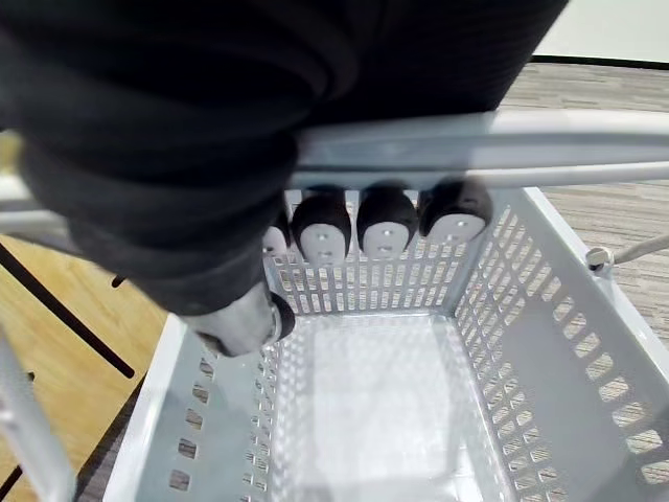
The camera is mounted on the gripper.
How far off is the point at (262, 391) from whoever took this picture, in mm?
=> ~320 mm
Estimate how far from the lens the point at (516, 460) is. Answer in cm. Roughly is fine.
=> ~28 cm
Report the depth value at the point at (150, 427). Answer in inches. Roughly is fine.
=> ~6 in
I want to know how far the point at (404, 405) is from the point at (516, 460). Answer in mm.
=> ~108 mm
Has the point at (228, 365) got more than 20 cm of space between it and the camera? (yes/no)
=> Yes
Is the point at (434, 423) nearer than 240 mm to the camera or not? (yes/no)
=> No
